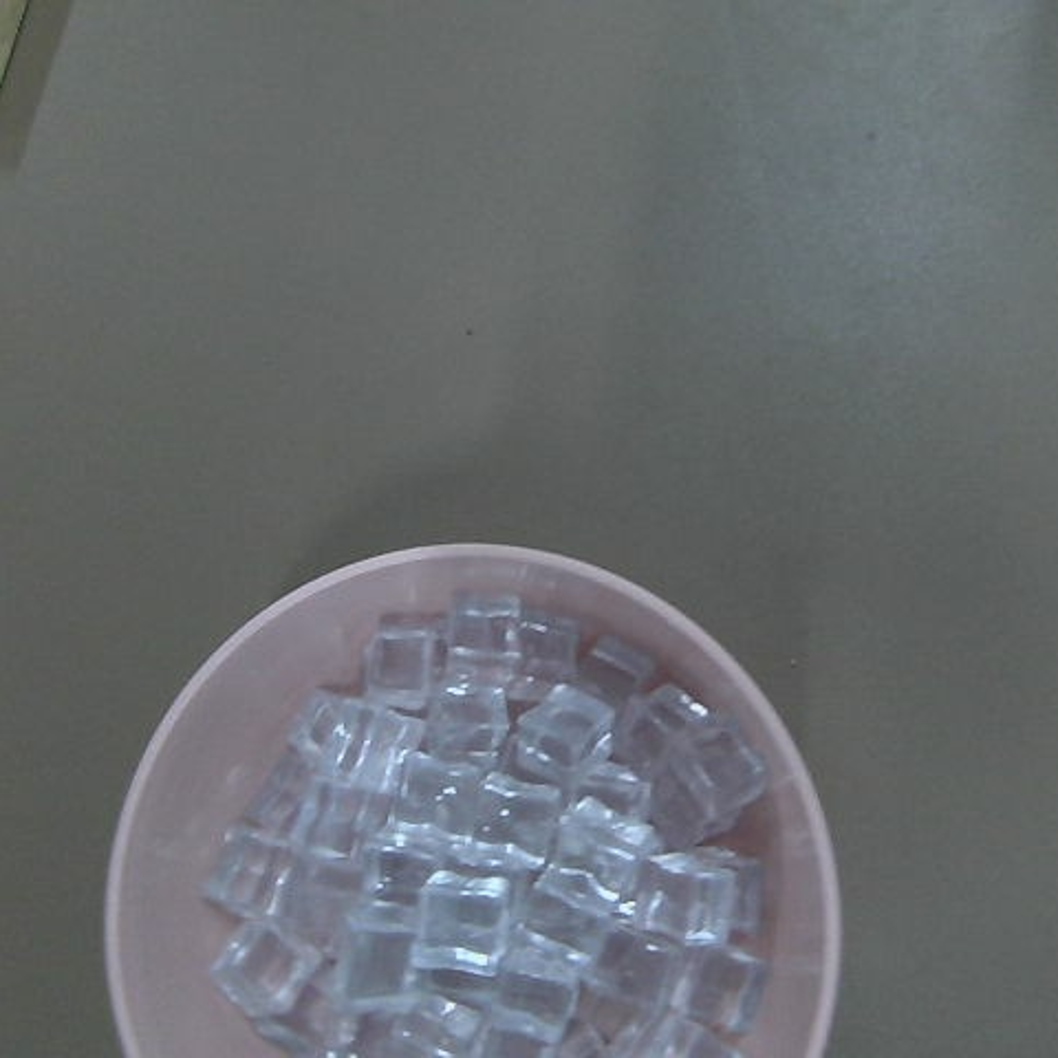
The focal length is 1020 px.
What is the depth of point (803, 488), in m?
0.38
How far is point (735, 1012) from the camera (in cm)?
30.0
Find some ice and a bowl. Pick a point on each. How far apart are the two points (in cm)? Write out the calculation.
Ice: at (263, 968), depth ≈ 31.1 cm
Bowl: at (219, 739), depth ≈ 30.8 cm
Difference across the image ≈ 7.2 cm
Depth difference = 31.1 - 30.8 = 0.3 cm
Total distance = √(difference across the image² + depth difference²) = √(7.2² + 0.3²) = 7.2 cm
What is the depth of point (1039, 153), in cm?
38.9
